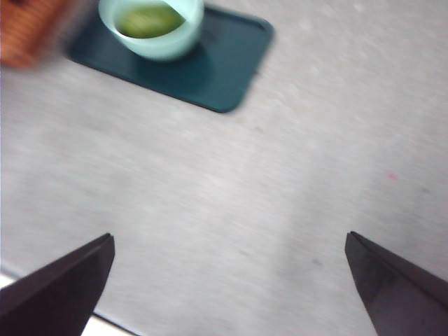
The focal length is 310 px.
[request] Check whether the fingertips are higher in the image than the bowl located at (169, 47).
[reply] no
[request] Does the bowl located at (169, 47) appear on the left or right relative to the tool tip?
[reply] left
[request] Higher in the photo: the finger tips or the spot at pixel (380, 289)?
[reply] the finger tips
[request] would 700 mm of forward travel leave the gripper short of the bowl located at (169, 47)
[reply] no
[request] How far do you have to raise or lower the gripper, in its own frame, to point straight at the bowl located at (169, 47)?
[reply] 69 mm up
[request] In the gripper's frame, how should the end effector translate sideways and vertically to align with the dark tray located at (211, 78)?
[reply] 25 mm left, 30 mm up
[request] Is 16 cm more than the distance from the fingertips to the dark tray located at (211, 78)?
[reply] no
